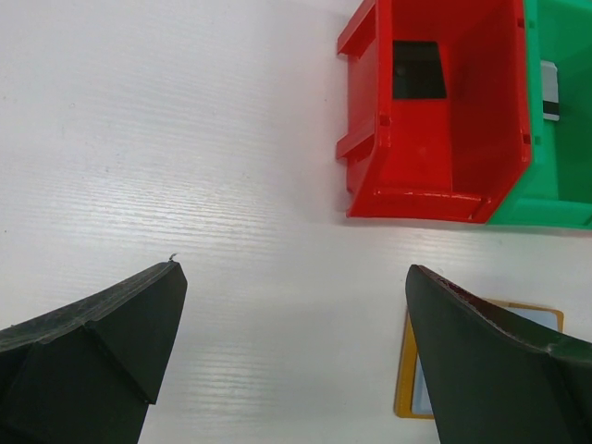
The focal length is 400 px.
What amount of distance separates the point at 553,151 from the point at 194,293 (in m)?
0.356

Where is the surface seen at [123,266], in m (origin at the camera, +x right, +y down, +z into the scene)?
(-0.116, 0.030, 0.273)

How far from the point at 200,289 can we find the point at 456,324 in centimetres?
21.7

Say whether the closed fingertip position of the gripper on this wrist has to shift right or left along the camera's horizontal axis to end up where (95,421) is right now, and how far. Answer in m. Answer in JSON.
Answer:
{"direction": "left", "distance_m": 0.044}

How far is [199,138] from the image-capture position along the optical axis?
29.6 centimetres

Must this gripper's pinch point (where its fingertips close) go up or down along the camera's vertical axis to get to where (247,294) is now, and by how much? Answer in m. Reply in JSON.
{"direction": "down", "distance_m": 0.035}

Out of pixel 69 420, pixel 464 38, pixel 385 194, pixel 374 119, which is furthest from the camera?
pixel 464 38

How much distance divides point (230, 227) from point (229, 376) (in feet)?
0.347

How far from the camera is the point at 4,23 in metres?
0.270

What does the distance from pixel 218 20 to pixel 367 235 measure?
0.203 meters

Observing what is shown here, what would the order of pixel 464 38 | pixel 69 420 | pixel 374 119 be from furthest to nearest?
pixel 464 38, pixel 374 119, pixel 69 420

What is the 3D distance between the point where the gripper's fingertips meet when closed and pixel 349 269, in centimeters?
17.3

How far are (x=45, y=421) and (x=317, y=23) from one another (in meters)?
0.332

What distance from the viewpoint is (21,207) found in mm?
261

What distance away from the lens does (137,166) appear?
282mm

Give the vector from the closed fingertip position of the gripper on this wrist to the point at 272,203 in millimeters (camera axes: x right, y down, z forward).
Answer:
(-17, -33, 155)

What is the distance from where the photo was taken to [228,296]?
289mm

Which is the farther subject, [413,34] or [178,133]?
[413,34]

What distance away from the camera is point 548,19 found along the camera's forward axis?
322 mm

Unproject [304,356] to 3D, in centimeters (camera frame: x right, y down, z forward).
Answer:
(0.7, 10.1, 29.9)

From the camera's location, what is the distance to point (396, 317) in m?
0.322

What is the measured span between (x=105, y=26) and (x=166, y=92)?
0.061m

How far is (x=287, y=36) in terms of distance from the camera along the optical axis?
0.322 m

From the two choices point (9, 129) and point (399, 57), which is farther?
point (399, 57)

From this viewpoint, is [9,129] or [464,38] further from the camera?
[464,38]

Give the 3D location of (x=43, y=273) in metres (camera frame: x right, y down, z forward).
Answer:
(-0.163, 0.033, 0.260)

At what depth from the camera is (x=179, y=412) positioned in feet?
0.894
